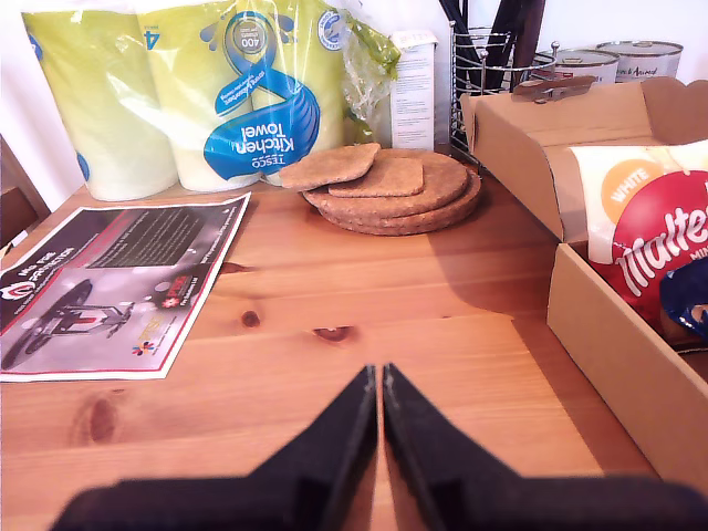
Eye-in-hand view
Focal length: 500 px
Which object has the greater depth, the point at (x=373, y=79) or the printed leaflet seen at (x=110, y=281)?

the point at (x=373, y=79)

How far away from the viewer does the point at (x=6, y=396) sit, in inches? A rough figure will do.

around 13 in

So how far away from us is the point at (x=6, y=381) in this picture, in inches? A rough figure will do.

around 14 in

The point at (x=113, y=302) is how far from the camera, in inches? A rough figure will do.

around 17 in

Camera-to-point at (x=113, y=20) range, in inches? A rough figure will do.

around 20 in

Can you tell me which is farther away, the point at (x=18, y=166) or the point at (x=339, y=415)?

the point at (x=18, y=166)

